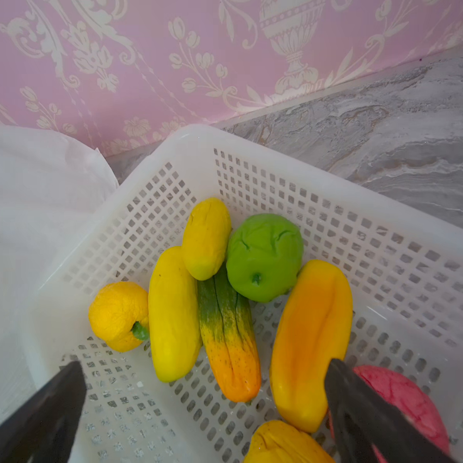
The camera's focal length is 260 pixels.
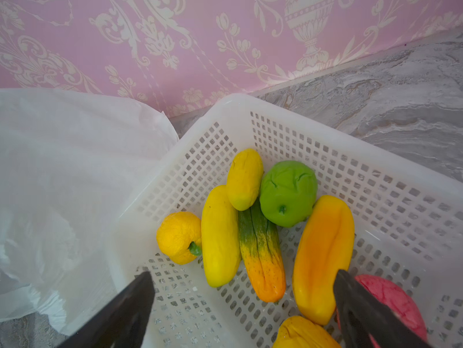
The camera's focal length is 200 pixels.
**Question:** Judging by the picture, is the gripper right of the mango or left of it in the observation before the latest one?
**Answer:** left

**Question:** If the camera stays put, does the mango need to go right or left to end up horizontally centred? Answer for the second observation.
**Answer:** left

